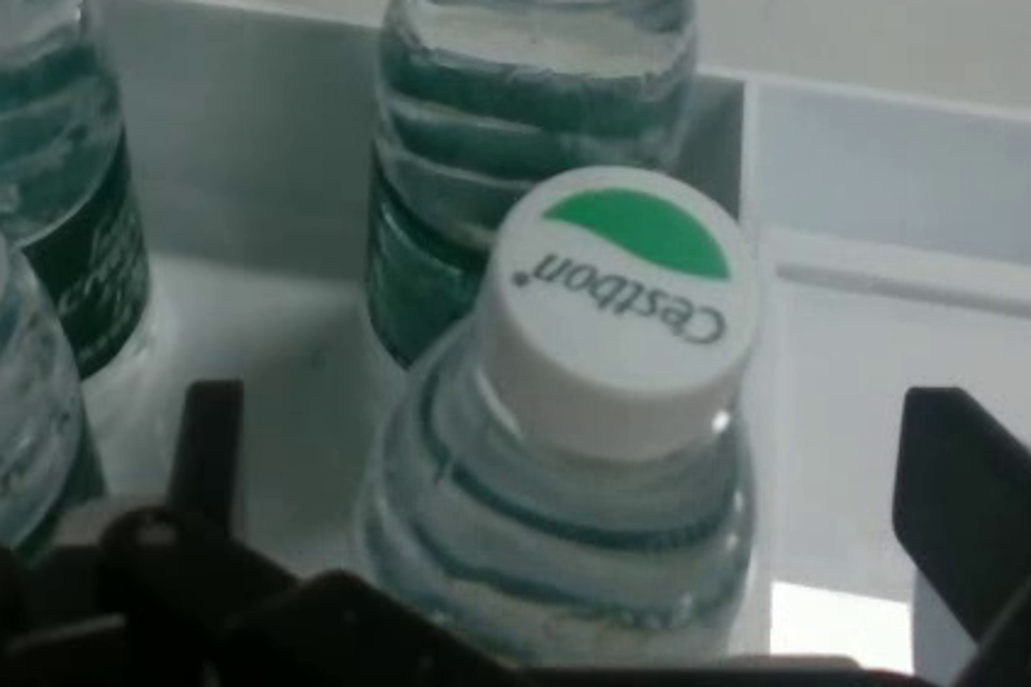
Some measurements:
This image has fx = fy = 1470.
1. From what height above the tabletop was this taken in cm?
33.5 centimeters
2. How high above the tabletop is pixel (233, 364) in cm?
0.0 centimeters
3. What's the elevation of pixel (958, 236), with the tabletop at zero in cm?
4.1 centimeters
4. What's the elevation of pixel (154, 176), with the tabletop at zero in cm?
1.6 centimeters
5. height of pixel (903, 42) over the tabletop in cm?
0.0 centimeters
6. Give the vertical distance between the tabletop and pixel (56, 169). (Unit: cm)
11.1 centimeters
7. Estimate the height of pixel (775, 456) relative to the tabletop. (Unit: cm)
7.6 centimeters
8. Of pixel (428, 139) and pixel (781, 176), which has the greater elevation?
pixel (428, 139)
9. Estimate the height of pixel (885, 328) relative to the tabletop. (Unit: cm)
7.5 centimeters
